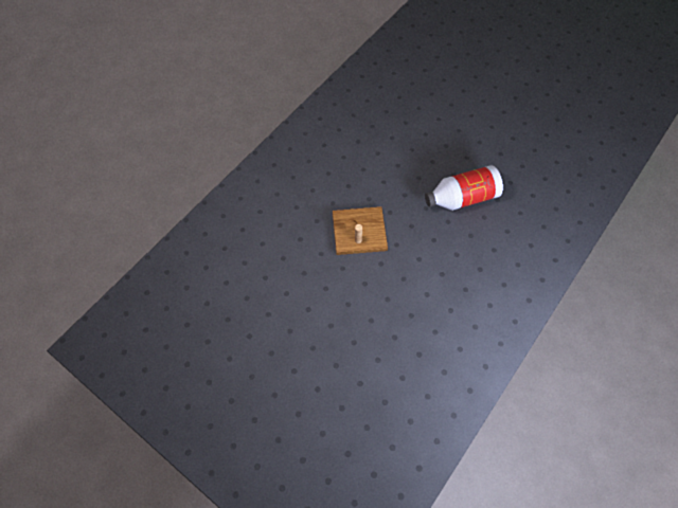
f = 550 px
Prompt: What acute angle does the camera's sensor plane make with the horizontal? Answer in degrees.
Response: 27

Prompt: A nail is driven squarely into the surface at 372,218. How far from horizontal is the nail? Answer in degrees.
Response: 90

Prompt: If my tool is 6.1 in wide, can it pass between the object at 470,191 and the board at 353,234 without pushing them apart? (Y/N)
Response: N

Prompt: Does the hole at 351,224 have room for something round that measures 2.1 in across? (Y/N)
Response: N

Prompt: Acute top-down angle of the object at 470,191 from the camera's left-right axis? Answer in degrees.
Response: 18

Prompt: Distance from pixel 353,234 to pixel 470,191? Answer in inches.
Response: 10.1

